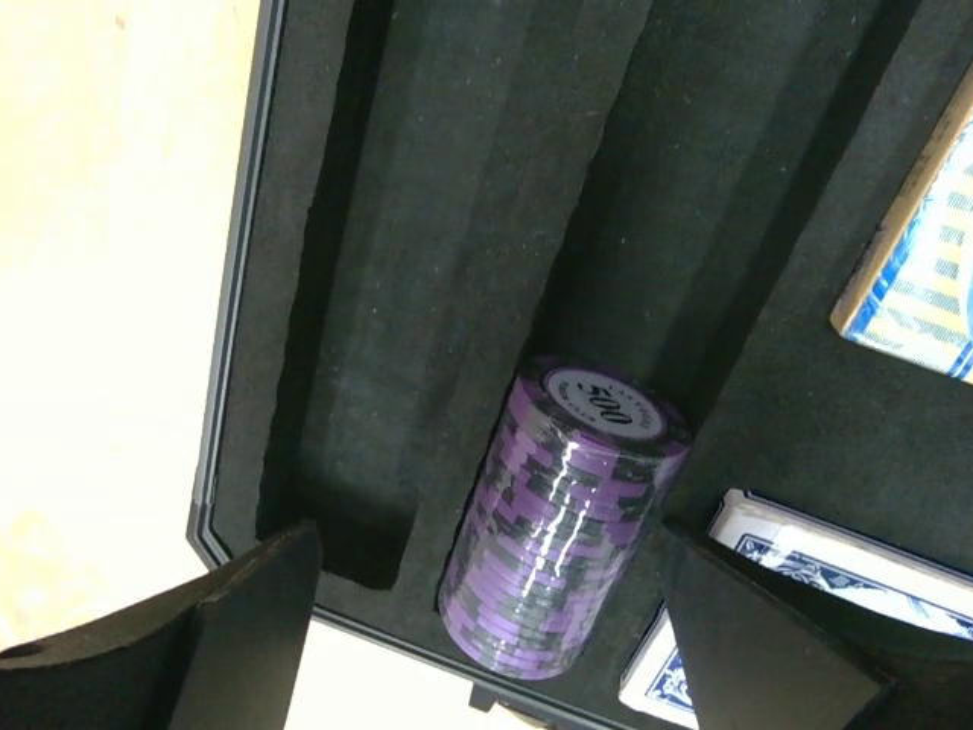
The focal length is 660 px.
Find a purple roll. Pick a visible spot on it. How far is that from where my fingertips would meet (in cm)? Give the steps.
Where the fingertips would meet: pixel (487, 536), depth ≈ 14.6 cm
Purple roll: pixel (564, 517), depth ≈ 13.3 cm
Ahead = object depth − fingertip depth = 13.3 − 14.6 = -1.3 cm
Right of the fingertips ≈ 1.6 cm
Down from the fingertips ≈ -0.7 cm
Distance = √(ahead² + right² + down²) = √((-1.3)² + 1.6² + (-0.7)²) = 2.2 cm
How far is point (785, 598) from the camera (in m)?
0.092
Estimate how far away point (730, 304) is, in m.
0.146
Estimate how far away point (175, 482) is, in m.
0.240
